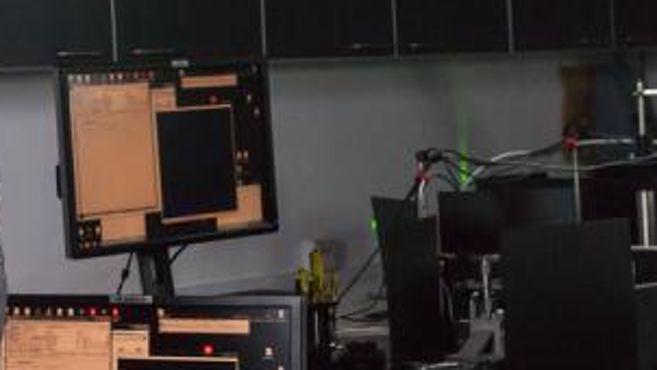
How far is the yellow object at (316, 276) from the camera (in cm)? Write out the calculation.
Endpoints: (316, 241), (316, 303)
True size ≈ 10.5 cm
Size in the image = 303 - 241 = 62 px
Focal length ≈ 1750 px
Distance from the camera = focal length × true size / size in the image = 1750 × 10.5 / 62 = 296.4 cm
